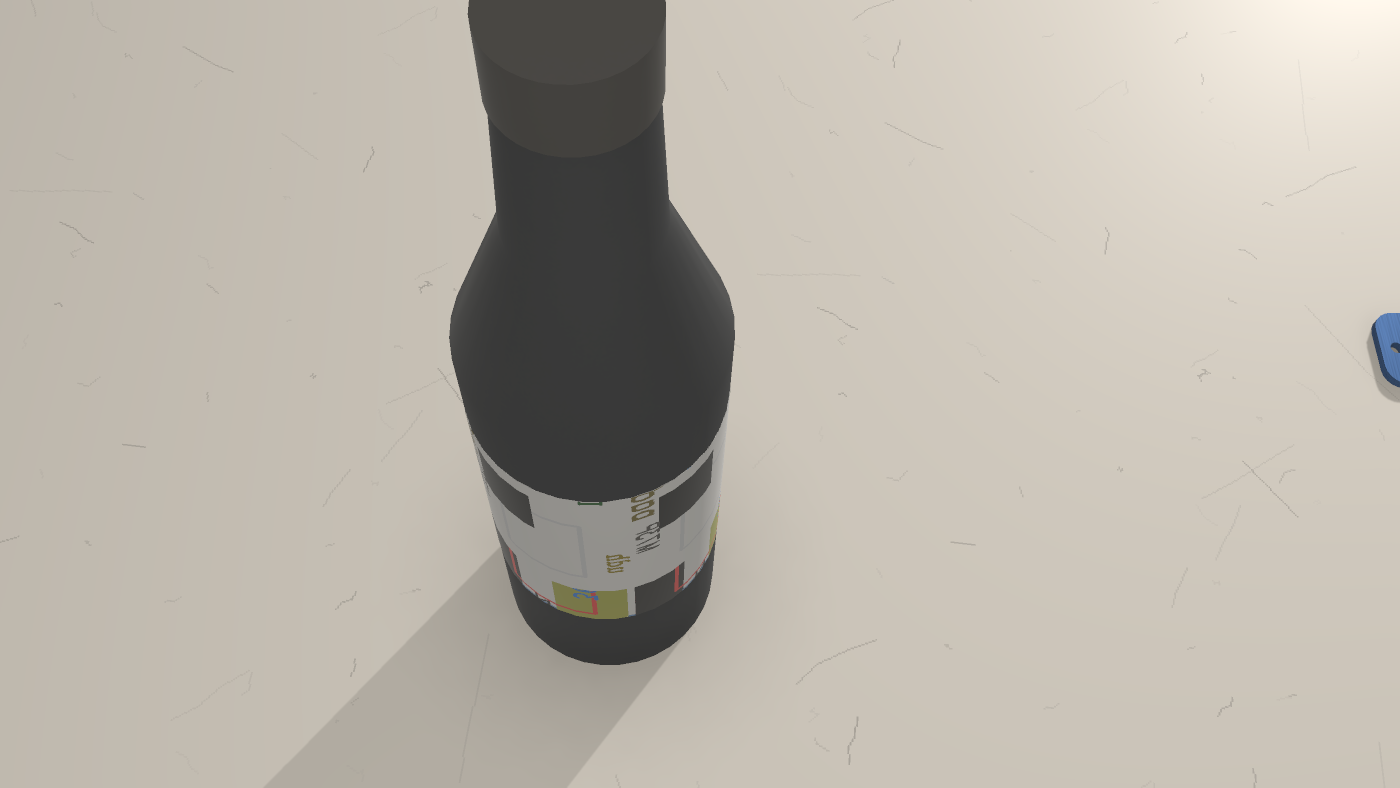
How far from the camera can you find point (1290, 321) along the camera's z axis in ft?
1.512

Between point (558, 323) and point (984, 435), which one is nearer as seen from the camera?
point (558, 323)

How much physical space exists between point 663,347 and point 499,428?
0.131 ft

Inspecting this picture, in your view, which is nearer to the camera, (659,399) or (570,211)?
(570,211)

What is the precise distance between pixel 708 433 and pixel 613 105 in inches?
4.08

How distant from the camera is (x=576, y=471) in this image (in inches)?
11.20

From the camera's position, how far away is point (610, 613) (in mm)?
360

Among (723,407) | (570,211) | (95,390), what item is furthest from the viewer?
(95,390)

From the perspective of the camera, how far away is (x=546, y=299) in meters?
0.253

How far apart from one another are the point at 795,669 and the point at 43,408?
0.247 meters

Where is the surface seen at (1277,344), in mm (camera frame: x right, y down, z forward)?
(190, -16, 456)

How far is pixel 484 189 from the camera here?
478 millimetres

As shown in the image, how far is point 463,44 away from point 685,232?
0.273m

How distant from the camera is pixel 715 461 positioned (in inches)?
12.57

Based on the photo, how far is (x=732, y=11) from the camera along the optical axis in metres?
0.520

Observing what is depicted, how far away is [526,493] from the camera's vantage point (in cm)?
30.3

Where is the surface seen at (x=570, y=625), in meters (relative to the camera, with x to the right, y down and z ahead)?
(-0.035, 0.062, 0.373)

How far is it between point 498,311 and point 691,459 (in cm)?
6.0

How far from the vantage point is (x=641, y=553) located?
328 millimetres

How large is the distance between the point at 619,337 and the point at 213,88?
302mm

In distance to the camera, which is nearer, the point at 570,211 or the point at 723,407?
the point at 570,211

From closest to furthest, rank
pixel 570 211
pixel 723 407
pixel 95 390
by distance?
1. pixel 570 211
2. pixel 723 407
3. pixel 95 390

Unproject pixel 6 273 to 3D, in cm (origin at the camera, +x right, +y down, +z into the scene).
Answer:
(-22.8, -4.0, 45.6)
